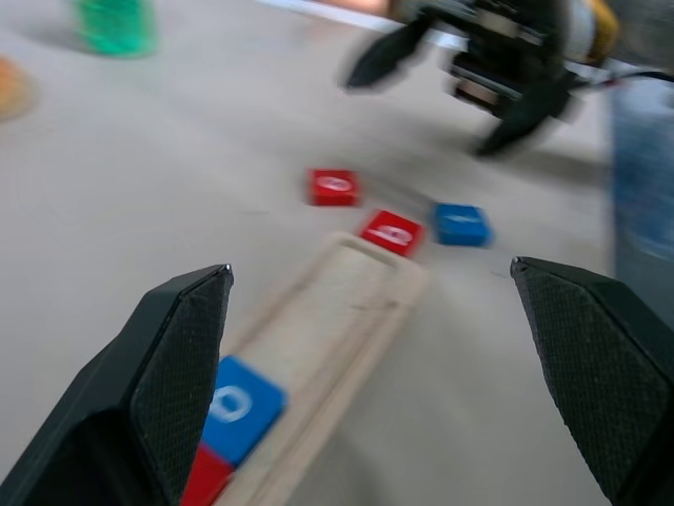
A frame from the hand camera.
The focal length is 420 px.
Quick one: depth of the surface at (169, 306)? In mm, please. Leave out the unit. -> 73
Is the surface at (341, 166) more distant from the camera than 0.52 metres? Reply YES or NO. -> NO
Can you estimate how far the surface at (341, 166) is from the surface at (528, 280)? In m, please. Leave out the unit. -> 0.214
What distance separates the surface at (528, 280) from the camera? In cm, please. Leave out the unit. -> 9.6
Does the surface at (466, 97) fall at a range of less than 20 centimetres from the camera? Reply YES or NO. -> NO
